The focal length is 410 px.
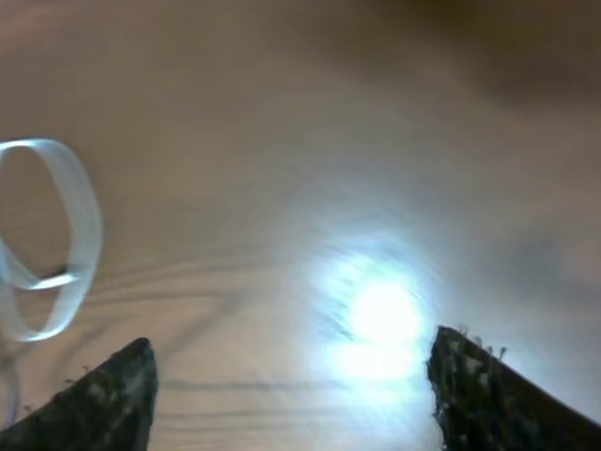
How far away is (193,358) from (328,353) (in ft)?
0.30

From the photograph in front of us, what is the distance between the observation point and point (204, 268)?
0.760ft

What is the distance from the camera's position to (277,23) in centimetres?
17.9

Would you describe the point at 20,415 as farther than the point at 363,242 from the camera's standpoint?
Yes

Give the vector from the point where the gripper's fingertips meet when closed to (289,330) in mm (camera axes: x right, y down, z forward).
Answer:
(-2, 24, 133)

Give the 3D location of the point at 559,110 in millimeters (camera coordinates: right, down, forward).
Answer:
(99, -44, 159)

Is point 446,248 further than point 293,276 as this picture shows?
No

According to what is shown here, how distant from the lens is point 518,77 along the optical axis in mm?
160

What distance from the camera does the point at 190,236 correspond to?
22.8 centimetres

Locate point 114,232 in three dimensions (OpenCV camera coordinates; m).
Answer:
(-0.114, 0.004, 0.244)

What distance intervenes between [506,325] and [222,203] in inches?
5.92

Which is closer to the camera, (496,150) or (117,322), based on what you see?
(496,150)

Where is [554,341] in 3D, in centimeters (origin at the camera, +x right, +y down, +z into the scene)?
(11.4, 5.2, 18.7)

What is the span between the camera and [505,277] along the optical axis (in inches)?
7.27

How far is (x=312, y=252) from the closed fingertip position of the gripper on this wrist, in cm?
11.6

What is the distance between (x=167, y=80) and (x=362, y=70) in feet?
0.32

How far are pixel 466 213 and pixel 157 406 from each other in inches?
9.48

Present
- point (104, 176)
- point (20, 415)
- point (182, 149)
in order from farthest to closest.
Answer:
point (20, 415) > point (104, 176) > point (182, 149)

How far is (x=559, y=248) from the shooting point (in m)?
0.17

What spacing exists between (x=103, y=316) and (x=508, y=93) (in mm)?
267

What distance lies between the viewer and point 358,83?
0.581ft

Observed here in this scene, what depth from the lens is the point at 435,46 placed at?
0.539 ft

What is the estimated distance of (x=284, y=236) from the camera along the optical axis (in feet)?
0.69

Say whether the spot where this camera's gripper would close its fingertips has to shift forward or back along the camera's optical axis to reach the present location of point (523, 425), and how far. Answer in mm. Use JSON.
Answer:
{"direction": "back", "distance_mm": 34}

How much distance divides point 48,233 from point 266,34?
19.5cm

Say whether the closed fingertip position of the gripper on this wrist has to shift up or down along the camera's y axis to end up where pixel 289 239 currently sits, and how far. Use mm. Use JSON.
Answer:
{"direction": "up", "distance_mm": 27}

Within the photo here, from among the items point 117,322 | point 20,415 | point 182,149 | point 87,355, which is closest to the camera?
point 182,149
